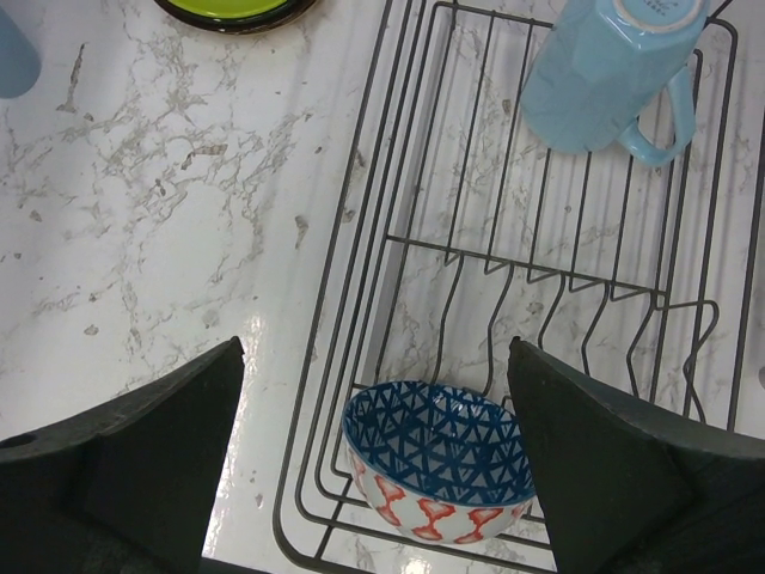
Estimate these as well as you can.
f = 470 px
If the gripper and the light blue handled mug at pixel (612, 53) were listed in the camera's left-to-right order, would the light blue handled mug come first?
A. no
B. yes
Answer: A
Should a centred tool travel away from or towards the left side of the frame to grab the light blue handled mug?
A. away from
B. towards
Answer: A
